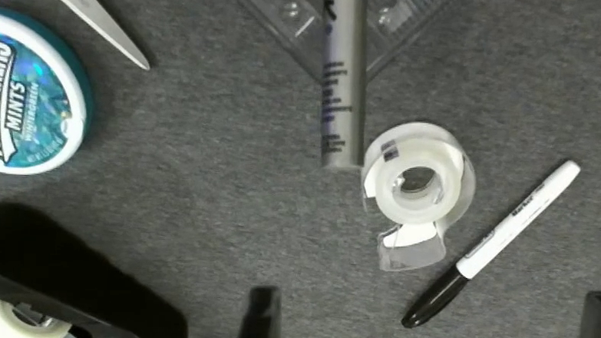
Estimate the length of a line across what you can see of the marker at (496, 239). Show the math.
Real size ~ 13.8 cm
Opposite edges: (406, 327), (576, 163)
Size in pixels = sqrt((576 - 406)**2 + (327 - 163)**2) = 236 px
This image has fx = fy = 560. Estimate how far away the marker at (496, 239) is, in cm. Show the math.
Depth = focal length * real size / size in pixels = 560 * 13.8 / 236 = 32.7 cm
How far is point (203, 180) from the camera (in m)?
0.304
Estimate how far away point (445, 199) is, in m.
0.290
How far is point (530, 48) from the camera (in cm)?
27.0
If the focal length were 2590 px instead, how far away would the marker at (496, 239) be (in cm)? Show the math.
Depth = focal length * real size / size in pixels = 2590 * 13.8 / 236 = 151.4 cm
